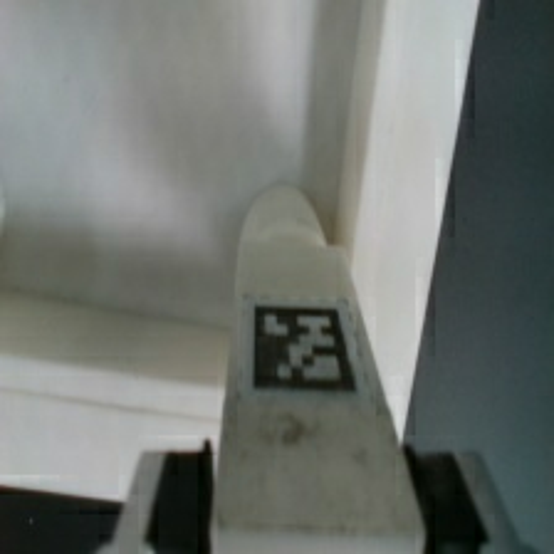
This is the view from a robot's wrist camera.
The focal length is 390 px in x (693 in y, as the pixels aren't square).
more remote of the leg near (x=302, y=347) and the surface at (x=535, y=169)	The surface at (x=535, y=169).
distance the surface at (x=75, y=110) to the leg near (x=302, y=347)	10.0 cm.
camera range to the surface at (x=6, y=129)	13.4 cm.
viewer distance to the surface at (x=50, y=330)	13.5 cm.
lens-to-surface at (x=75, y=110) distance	13.4 cm.
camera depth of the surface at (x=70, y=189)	13.9 cm.
